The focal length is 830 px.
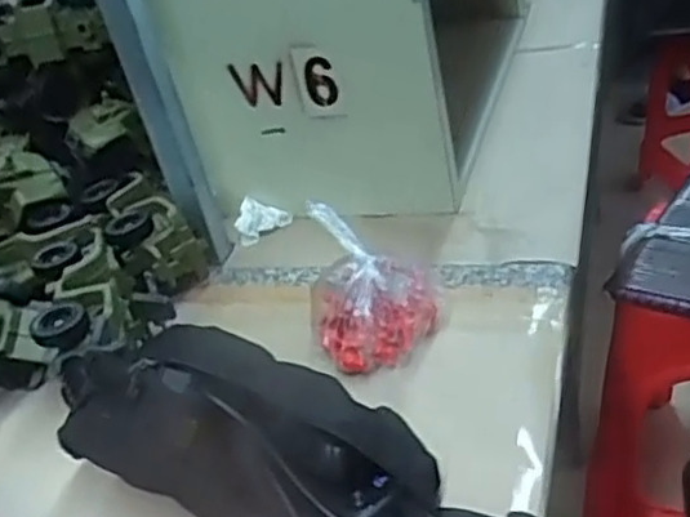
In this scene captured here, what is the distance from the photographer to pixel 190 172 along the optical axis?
2.717ft

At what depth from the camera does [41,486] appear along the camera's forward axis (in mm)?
617

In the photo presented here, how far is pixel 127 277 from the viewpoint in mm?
756

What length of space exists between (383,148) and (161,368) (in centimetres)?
44.4

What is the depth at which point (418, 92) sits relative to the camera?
2.676 ft

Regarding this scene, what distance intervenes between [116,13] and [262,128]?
190 millimetres

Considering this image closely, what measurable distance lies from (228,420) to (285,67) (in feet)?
1.412

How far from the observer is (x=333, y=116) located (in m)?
0.847

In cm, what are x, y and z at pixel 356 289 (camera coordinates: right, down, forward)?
(0.9, 2.4, 64.7)

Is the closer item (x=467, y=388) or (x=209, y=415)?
(x=209, y=415)

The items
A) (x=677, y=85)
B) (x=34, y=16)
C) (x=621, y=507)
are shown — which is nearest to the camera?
(x=34, y=16)

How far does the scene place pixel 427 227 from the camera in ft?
2.810

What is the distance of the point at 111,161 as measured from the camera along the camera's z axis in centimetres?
95.4

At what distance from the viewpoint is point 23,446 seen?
664 millimetres

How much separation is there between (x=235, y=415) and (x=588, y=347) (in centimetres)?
76.9

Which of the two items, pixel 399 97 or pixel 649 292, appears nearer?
pixel 399 97

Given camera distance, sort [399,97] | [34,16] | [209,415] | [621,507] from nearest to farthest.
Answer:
1. [209,415]
2. [399,97]
3. [34,16]
4. [621,507]

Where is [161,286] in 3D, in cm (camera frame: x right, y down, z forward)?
(-16.8, 2.6, 76.5)

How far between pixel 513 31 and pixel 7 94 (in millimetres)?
722

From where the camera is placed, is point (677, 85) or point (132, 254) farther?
point (677, 85)

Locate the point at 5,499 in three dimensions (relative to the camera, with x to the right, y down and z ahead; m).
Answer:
(-0.252, 0.180, 0.618)

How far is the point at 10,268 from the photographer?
818 millimetres

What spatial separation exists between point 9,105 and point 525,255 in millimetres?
655
